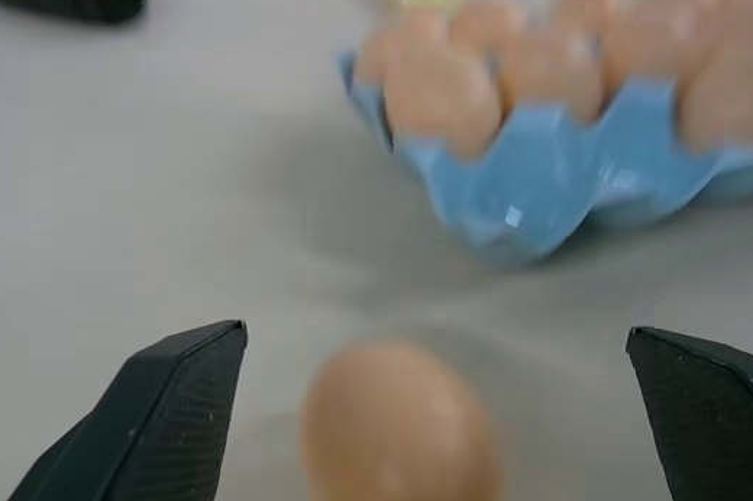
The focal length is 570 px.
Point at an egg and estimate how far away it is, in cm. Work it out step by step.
Location: (439, 89)
Opposite edges: (430, 138), (460, 51)
Size in pixels = sqrt((460 - 430)^2 + (138 - 51)^2) = 92 px
Physical size: about 3.4 cm
Depth = focal length * physical size / size in pixels = 570 * 3.4 / 92 = 21.1 cm
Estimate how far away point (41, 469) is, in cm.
6.1
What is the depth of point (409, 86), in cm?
20.2
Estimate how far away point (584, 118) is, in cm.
19.5
